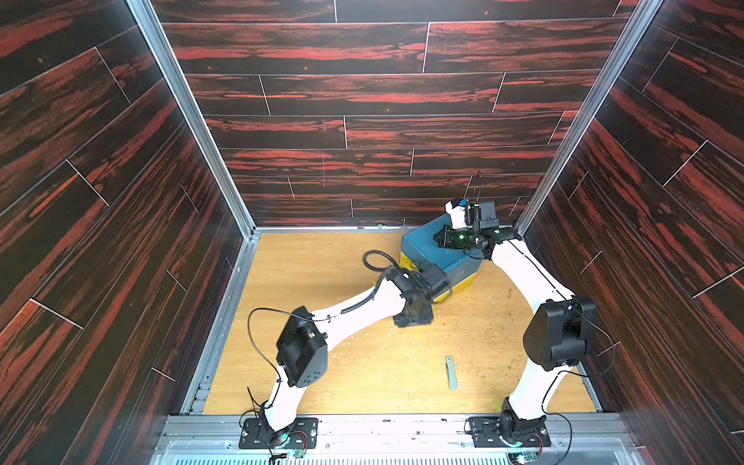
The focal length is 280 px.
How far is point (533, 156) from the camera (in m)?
0.990
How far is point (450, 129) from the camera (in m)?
0.907
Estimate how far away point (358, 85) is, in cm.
80.2
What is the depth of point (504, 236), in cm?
64.7
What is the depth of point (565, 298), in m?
0.499
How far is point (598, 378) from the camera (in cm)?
85.2
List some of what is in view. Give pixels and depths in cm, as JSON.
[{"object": "aluminium front rail", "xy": [592, 437], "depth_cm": 75.4}]
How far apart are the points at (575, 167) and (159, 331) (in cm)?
133.3
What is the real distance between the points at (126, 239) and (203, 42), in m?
0.536
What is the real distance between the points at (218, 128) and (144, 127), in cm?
23.9
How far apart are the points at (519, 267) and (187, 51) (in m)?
0.986
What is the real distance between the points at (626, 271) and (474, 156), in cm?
55.1
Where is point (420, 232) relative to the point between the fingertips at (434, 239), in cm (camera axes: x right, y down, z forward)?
-4.1, -2.5, 1.5
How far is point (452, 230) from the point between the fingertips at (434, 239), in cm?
10.6
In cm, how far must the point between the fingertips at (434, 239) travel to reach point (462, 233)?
13.8
